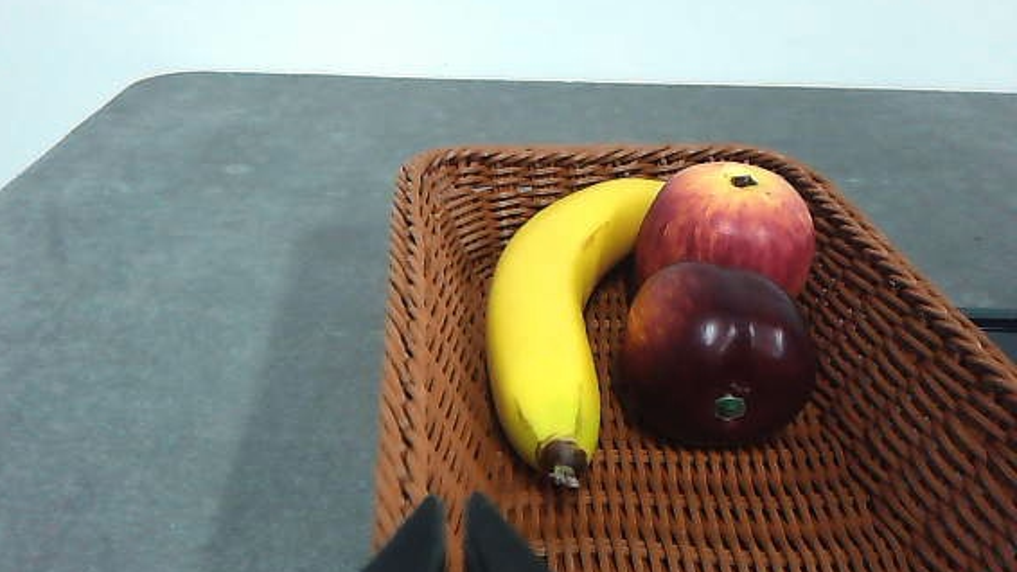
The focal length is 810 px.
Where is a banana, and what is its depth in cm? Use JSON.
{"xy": [547, 272], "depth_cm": 32.1}
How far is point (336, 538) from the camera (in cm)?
26.6
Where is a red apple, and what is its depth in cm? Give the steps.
Location: (732, 214)
Edges: (645, 218), (813, 232)
Apparent size = √((813 − 645)² + (232 − 218)²) = 169 px
Actual size ≈ 6.6 cm
Depth = focal length × actual size / apparent size = 810 × 6.6 / 169 = 31.6 cm
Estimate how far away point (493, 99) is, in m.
0.68
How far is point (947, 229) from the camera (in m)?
0.48
